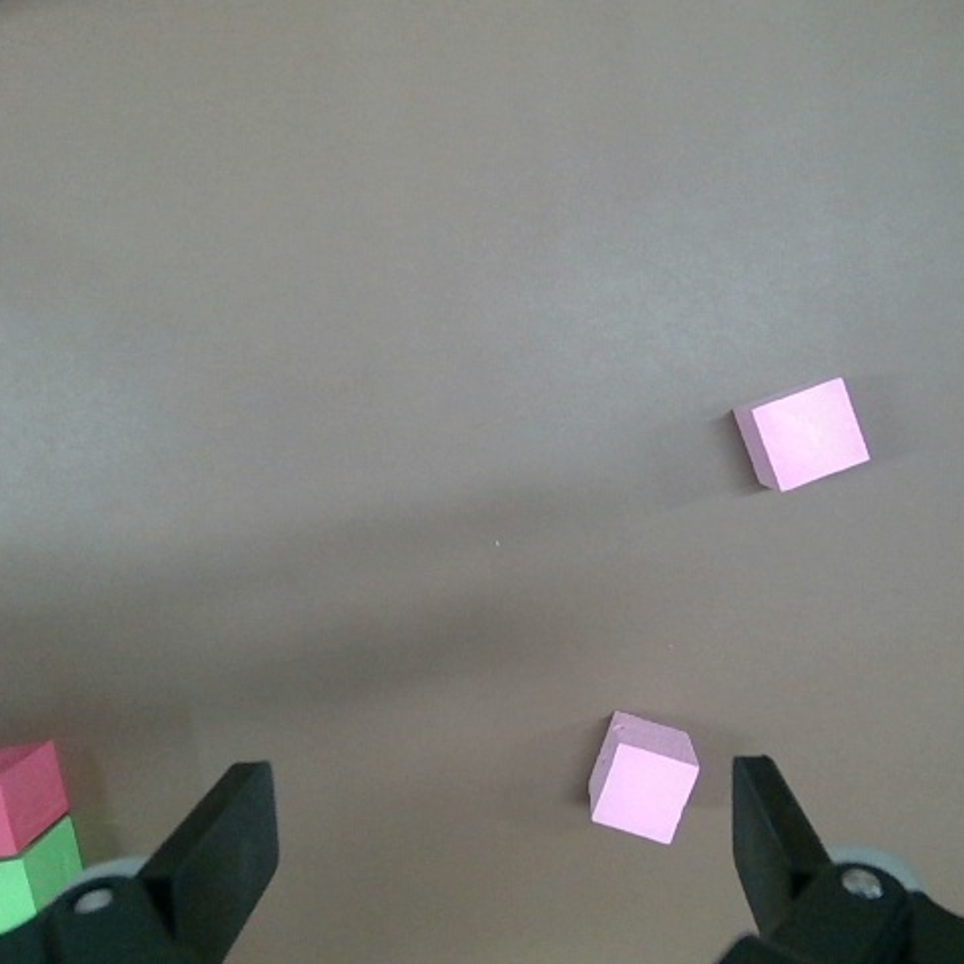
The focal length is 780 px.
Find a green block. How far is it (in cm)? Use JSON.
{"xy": [1, 894], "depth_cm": 56.7}
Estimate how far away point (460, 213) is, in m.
0.56
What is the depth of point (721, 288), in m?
0.56
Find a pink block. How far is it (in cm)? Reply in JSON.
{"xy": [647, 768], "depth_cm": 53.8}
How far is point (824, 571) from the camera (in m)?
0.58
